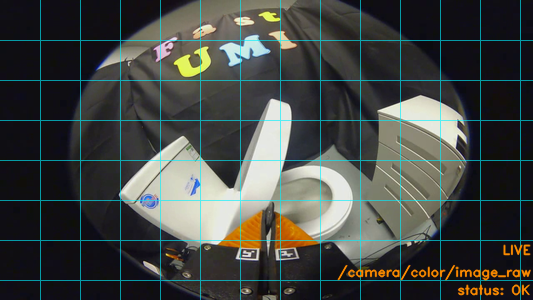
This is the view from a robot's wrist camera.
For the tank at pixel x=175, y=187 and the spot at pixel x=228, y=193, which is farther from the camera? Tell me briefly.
the spot at pixel x=228, y=193

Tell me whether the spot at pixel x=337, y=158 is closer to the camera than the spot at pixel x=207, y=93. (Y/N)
N

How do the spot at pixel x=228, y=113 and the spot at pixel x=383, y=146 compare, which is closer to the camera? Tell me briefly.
That's the spot at pixel x=383, y=146.

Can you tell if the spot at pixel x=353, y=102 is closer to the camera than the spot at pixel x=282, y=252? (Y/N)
N

